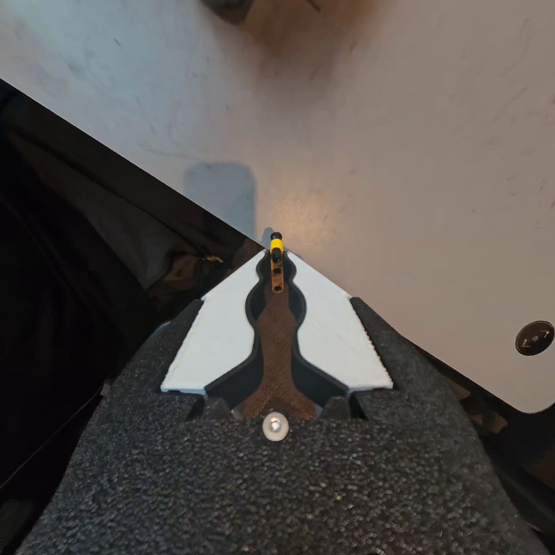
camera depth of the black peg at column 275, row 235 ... 15cm
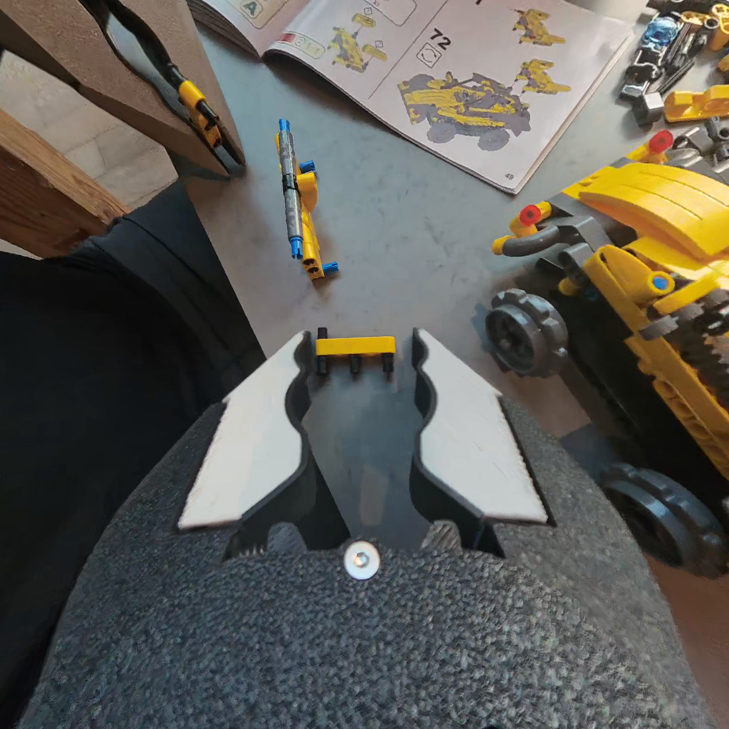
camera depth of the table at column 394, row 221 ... 17cm
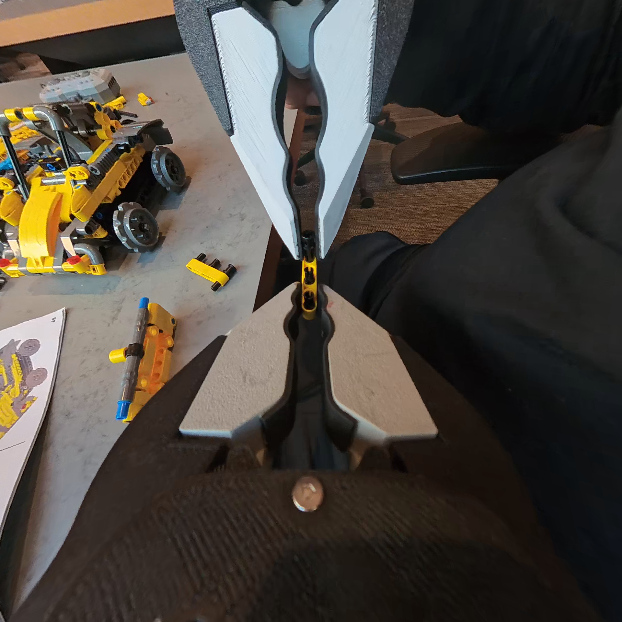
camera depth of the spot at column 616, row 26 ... 18cm
